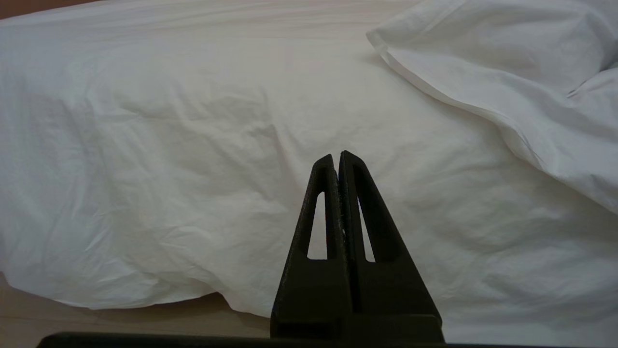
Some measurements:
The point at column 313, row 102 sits 42.9 cm from the camera.
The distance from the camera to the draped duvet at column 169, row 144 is 45.4 cm.
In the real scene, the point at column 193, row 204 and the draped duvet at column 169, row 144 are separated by 9.3 cm, point to point.
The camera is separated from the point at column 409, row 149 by 41.1 cm.
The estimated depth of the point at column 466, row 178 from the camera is 40.9 cm.
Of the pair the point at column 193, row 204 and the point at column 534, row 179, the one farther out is the point at column 193, row 204.
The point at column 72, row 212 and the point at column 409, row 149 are 52.6 cm apart.
